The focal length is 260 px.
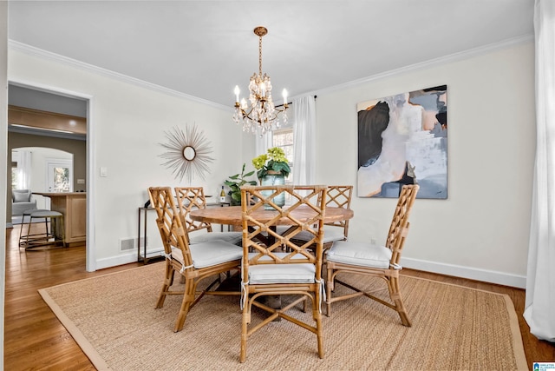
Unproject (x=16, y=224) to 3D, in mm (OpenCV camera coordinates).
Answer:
(-6883, 1031, 6910)

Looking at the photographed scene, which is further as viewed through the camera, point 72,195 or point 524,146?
point 72,195

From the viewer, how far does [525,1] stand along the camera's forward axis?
80.5 inches

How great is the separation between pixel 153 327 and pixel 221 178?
310cm

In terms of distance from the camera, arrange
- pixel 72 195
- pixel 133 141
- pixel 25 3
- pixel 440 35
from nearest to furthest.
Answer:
pixel 25 3 < pixel 440 35 < pixel 133 141 < pixel 72 195

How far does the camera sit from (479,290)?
98.9 inches

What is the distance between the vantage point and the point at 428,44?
269 centimetres

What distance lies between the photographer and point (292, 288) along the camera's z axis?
1.57m

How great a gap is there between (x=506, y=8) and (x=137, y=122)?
411 cm

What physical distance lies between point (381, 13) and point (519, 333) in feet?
8.47

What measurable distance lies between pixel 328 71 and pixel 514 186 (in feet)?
7.74

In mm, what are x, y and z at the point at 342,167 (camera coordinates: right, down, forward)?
(944, -263, 3773)

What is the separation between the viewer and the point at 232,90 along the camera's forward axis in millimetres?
3947

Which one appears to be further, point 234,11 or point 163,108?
point 163,108

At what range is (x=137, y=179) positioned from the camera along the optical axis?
3.62 meters

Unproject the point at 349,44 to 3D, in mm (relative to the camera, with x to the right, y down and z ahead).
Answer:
(728, -1430, 2662)

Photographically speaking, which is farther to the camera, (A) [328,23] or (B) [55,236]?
(B) [55,236]

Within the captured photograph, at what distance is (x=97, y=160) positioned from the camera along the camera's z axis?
3.23 m

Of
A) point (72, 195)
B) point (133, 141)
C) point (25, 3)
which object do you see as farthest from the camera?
point (72, 195)

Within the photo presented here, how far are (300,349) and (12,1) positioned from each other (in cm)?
326

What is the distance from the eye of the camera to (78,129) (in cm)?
619

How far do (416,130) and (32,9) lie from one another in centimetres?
388

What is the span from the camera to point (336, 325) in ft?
6.13
